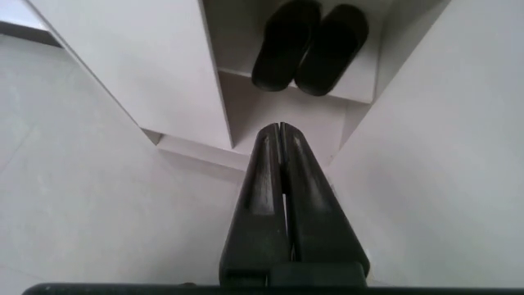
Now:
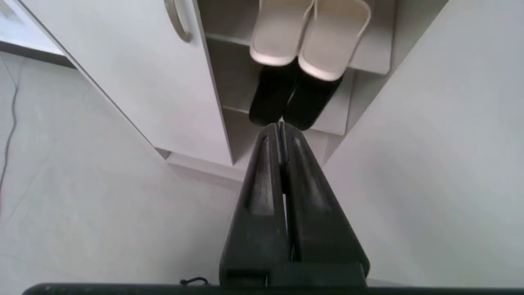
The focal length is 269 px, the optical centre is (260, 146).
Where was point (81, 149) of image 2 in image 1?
[62, 135]
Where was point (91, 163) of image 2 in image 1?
[72, 150]
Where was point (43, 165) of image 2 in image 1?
[19, 153]
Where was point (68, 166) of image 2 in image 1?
[46, 154]
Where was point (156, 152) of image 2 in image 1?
[145, 136]
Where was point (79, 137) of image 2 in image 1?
[61, 122]
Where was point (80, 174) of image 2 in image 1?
[59, 163]
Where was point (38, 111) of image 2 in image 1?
[16, 95]
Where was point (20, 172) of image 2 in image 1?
out of view
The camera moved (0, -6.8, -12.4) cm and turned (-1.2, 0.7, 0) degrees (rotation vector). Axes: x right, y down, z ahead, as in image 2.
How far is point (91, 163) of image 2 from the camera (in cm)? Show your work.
Same point in image 1: (72, 150)
Lens distortion: small
With the camera's turn undone = (72, 150) rotated by (1.2, -0.7, 0) degrees = (67, 144)
Shift in x = 67 - 91 = -24 px
Pixels from centre = 67 - 260 = -193 px
Depth = (focal length * move right - pixels from centre * move ahead) / shift = (269 * 0 - (-193) * (-12.4)) / (-24) = (0 - 2393.2) / (-24) = -2393.2 / (-24) = 99.7 cm
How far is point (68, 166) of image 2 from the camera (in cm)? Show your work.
Same point in image 1: (46, 154)
Lens distortion: small
With the camera's turn undone = (46, 154) rotated by (1.2, -0.7, 0) degrees = (41, 148)
Shift in x = 41 - 68 = -27 px
Pixels from centre = 41 - 260 = -219 px
Depth = (focal length * move right - pixels from centre * move ahead) / shift = (269 * 0 - (-219) * (-12.4)) / (-27) = (0 - 2715.6) / (-27) = -2715.6 / (-27) = 100.6 cm
